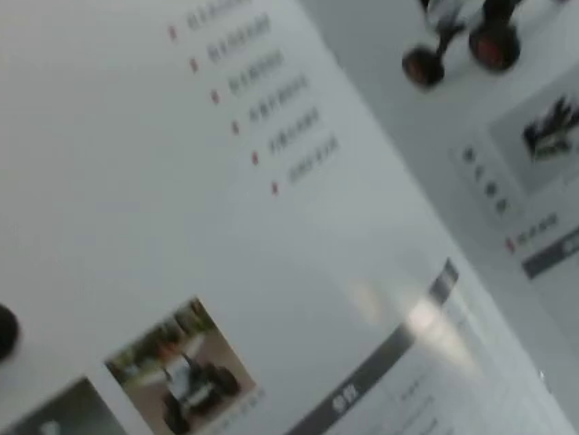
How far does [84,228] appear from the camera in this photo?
238mm

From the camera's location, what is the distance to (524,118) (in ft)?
1.029

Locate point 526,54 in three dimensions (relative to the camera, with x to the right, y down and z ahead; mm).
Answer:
(91, -63, 316)

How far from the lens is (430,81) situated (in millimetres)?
302

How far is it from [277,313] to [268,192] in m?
0.038

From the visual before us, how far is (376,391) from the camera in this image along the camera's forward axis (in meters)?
0.272

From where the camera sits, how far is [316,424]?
0.261 m

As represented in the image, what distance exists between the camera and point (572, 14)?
32.4cm

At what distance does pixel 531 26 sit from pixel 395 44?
60 millimetres

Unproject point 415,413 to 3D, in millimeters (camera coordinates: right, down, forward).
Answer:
(42, 66, 278)

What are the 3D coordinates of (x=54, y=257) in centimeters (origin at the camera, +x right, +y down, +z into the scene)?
(-6.5, 1.1, 23.5)

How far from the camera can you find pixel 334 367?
0.266 meters

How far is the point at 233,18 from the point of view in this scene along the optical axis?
0.259 metres

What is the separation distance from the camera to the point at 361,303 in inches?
10.76

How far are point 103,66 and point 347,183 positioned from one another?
0.086 metres

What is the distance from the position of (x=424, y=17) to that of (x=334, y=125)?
2.42 inches

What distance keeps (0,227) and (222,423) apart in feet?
0.279

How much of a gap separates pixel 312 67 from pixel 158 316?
0.312 feet
